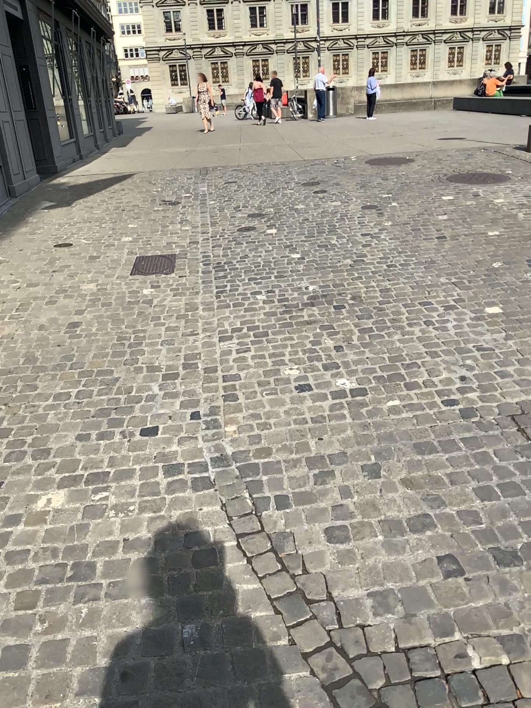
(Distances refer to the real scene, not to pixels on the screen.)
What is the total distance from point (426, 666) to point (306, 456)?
3.40 ft

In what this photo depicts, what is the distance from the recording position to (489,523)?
2.11 m

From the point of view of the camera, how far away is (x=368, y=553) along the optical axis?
2.04 meters

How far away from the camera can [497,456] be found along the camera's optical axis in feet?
8.02

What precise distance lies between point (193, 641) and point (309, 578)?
0.43 m

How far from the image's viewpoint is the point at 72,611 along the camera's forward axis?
1.85 metres

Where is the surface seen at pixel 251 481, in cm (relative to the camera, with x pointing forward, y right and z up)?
(244, -5, -56)

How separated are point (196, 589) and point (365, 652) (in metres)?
0.57

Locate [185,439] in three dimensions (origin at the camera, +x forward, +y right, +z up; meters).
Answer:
(2.73, -0.37, -0.43)

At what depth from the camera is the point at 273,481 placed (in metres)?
2.43

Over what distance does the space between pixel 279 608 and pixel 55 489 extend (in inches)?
43.3

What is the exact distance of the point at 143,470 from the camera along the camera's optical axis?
2531 millimetres

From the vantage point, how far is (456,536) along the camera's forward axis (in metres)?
2.07

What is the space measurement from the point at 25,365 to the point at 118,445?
1109mm

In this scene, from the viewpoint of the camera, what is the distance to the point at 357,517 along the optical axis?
2.20 metres

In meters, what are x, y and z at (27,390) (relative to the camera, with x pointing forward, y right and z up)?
(3.18, -1.28, -0.24)

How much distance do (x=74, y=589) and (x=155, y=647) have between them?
1.24 ft

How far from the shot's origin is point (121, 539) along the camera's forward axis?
215 cm
